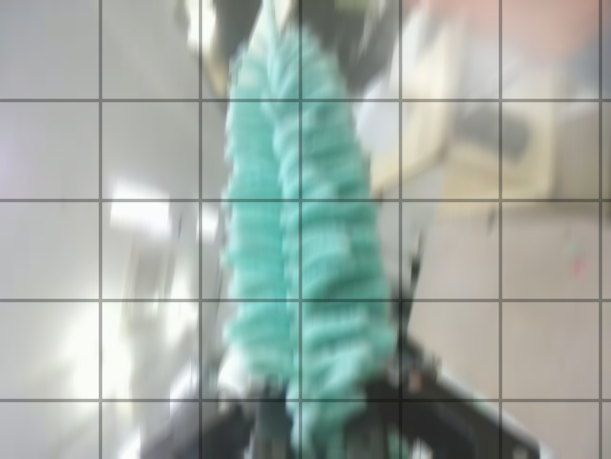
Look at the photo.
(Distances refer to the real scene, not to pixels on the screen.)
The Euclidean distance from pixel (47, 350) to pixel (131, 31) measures 7.0 feet.
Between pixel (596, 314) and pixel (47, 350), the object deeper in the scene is pixel (47, 350).
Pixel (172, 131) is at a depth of 9.4 feet.
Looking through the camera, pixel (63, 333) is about 5.7 feet away.
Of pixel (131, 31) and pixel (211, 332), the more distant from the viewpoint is pixel (211, 332).
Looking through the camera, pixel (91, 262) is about 6.7 feet away.
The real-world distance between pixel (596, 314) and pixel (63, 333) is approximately 8.1 feet.
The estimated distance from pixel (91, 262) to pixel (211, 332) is 10.6 feet.
